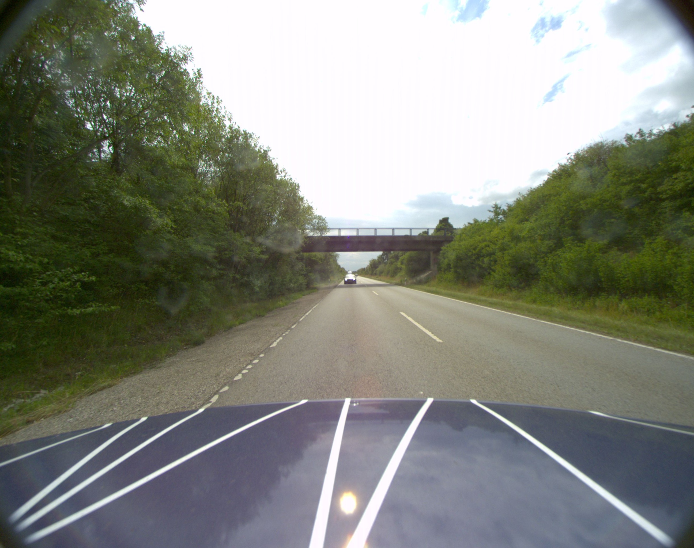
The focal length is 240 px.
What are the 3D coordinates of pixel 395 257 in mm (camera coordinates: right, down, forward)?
(13467, -5566, 69608)

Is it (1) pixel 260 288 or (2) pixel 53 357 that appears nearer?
(2) pixel 53 357

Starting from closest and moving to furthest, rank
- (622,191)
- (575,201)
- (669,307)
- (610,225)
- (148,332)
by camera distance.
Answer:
(148,332) < (669,307) < (622,191) < (610,225) < (575,201)

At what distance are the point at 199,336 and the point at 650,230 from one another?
18110 millimetres

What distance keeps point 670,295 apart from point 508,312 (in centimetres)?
459

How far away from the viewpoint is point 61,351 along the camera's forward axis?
191 inches

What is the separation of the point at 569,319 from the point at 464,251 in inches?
541

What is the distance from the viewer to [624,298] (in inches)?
359

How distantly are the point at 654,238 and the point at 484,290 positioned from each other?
7685 millimetres

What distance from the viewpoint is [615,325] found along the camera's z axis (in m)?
7.71

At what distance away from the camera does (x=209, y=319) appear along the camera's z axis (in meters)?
9.33

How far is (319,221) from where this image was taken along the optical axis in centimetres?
2829

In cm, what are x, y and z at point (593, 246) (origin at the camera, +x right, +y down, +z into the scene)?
(1043, -130, 1038)

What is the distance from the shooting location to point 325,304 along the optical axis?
13.3 meters

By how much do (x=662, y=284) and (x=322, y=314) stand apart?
1201 cm

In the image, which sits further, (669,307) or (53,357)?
(669,307)

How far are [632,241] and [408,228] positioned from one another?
23.1 metres

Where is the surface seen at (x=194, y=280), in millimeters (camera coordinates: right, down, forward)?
(-5544, 143, 8779)

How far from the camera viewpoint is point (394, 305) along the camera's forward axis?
12133mm

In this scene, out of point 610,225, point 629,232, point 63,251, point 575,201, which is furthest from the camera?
point 575,201

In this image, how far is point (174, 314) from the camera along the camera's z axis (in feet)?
27.1

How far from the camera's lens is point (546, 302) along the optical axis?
11.3 meters

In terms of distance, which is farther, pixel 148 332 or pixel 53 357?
pixel 148 332
